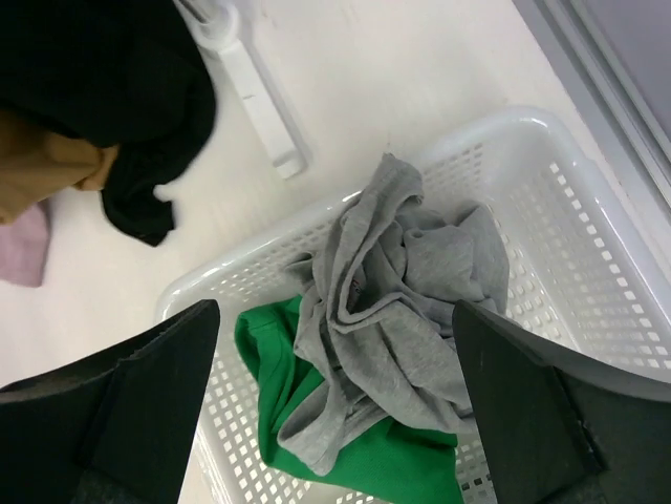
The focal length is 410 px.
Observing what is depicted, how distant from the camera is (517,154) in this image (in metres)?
0.32

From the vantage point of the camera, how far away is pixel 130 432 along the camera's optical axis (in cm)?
8.7

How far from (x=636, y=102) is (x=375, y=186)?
1.033 ft

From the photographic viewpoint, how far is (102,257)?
0.46 meters

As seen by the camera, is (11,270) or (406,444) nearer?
(406,444)

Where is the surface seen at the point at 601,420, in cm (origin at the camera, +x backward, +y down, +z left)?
(-6.6, 2.7, -4.3)

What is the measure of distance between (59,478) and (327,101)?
41.6 cm

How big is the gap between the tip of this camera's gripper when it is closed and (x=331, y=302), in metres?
0.12

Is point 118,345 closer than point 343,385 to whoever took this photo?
Yes

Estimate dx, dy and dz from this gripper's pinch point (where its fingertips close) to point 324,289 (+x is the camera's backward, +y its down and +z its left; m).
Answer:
(-0.157, 0.005, 0.010)

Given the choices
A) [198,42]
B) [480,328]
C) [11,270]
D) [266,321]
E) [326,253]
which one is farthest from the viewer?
[11,270]

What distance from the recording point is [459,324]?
144mm

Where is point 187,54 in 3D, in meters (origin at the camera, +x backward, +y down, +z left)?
(-0.435, -0.216, 0.163)

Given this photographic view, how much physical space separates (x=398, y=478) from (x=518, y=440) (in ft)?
0.76

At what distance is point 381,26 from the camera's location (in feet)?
1.40

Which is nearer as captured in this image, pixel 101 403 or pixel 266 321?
pixel 101 403

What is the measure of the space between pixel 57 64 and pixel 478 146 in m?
0.33

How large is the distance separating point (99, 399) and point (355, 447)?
26.7 centimetres

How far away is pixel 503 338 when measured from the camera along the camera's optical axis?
0.10 metres

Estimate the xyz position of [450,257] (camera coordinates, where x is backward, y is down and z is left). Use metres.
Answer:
(-0.277, 0.001, -0.074)

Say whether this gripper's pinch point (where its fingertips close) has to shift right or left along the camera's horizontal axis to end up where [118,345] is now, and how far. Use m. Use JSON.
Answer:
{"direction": "left", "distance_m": 0.053}

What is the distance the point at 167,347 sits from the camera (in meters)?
0.11

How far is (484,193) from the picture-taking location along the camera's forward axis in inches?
15.02

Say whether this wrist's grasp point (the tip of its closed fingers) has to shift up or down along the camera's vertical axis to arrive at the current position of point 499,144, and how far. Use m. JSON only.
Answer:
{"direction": "up", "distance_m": 0.104}

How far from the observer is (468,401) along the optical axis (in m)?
0.27

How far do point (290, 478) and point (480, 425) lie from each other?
0.30 metres

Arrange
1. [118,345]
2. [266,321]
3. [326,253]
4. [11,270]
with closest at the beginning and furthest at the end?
1. [118,345]
2. [326,253]
3. [266,321]
4. [11,270]
